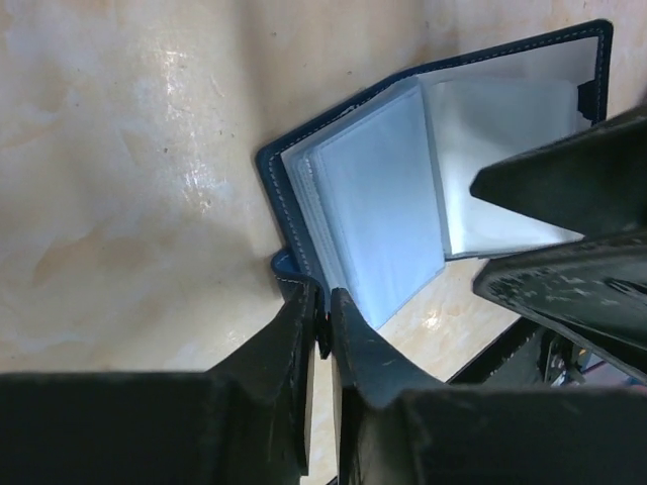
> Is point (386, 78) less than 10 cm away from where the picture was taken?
Nope
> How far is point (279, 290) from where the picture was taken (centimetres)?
17.6 cm
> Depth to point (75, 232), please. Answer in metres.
0.120 m
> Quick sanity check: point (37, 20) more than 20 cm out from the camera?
Nope
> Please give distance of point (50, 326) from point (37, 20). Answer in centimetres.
8.0 cm
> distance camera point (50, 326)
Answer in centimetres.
12.3 cm
